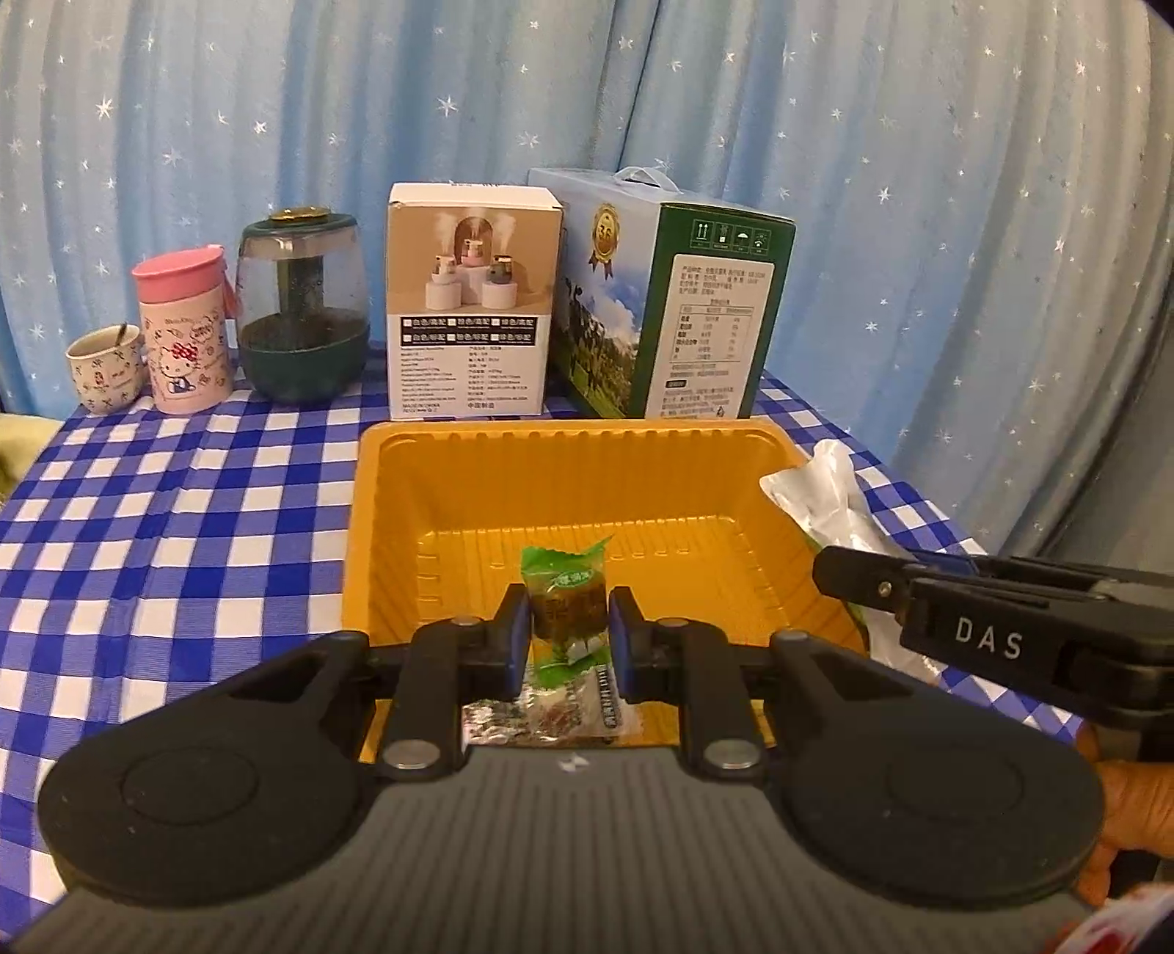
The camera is 23.7 cm above the table.
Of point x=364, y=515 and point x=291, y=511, point x=364, y=515 is higher.
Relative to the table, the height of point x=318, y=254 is 12.9 cm.
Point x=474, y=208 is 17.4 cm above the table.
